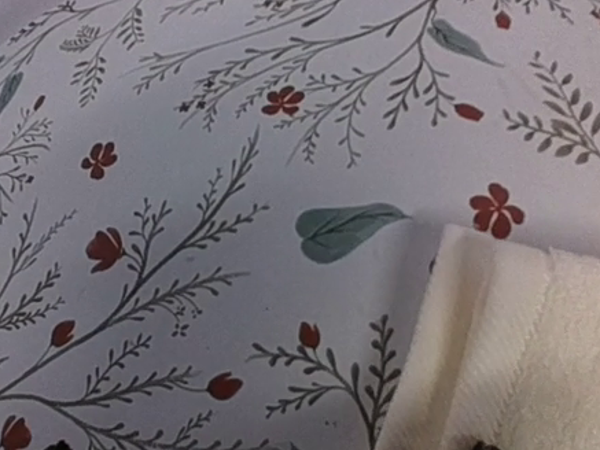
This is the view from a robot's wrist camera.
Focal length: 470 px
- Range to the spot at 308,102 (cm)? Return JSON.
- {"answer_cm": 15.9}
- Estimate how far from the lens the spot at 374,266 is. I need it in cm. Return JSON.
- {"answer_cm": 13.0}
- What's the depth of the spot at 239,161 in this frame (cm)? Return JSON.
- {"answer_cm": 15.5}
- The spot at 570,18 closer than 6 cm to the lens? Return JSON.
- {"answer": false}
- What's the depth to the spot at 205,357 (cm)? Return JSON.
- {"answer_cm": 12.8}
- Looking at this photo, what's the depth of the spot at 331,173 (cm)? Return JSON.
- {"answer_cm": 14.5}
